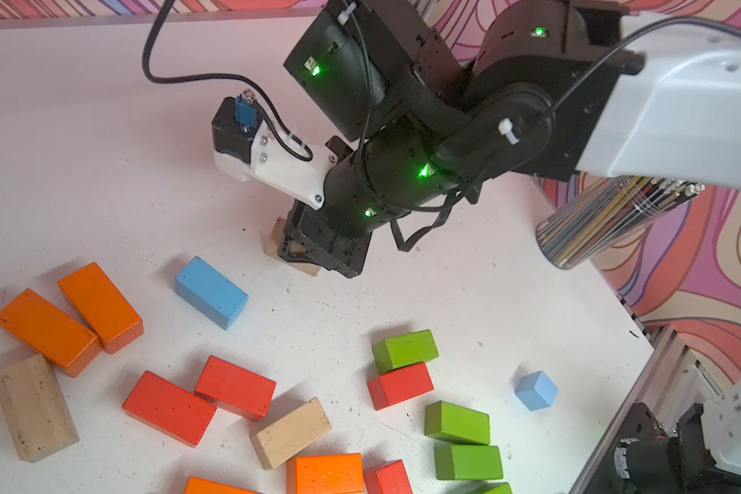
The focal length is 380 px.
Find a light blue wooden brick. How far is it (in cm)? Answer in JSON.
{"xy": [215, 297], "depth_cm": 33.9}
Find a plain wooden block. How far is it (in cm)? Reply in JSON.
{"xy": [28, 389], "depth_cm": 25.5}
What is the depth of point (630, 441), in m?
0.489
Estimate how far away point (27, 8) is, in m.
0.402
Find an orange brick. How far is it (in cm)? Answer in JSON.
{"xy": [28, 318], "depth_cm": 27.1}
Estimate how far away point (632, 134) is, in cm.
19.5
